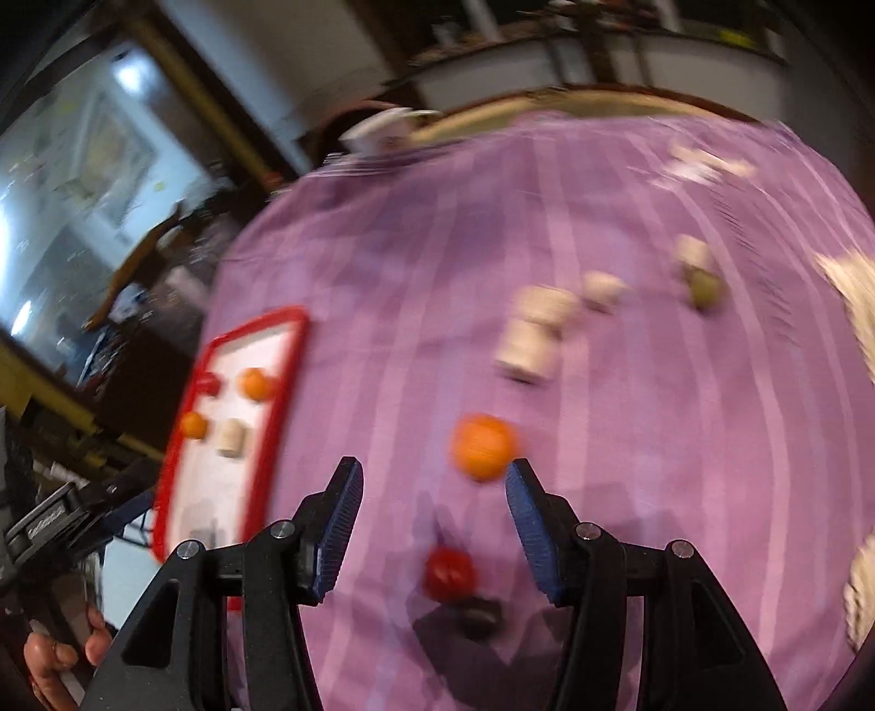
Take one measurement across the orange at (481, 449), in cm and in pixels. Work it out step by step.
Real span: about 3.5 cm
Edge pixels: (465, 474), (502, 419)
Span in pixels = sqrt((502 - 465)^2 + (474 - 419)^2) = 66 px
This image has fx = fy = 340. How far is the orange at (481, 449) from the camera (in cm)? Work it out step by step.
Depth = focal length * real span / span in pixels = 340 * 3.5 / 66 = 18.0 cm
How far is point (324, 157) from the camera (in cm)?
152.5
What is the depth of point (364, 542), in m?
0.194
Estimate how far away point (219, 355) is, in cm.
40.7
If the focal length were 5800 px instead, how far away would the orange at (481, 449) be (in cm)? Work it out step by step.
Depth = focal length * real span / span in pixels = 5800 * 3.5 / 66 = 307.6 cm
